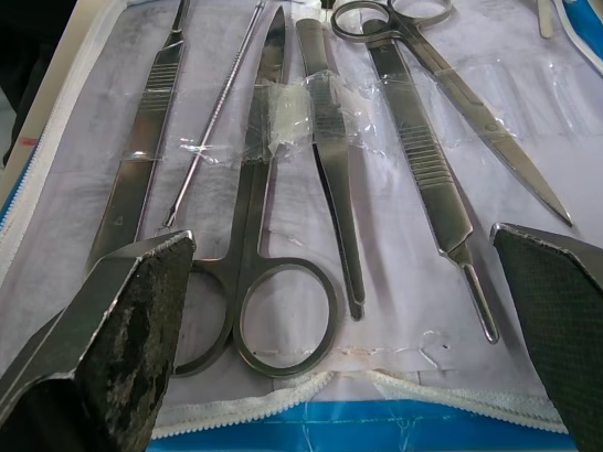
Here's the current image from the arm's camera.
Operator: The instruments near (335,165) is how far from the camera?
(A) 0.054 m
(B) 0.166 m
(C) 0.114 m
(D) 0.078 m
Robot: (C) 0.114 m
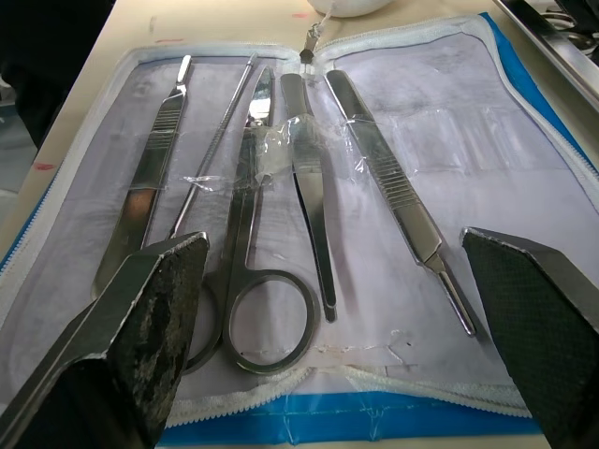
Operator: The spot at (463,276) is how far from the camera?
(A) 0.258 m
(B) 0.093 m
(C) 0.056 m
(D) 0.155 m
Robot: (B) 0.093 m
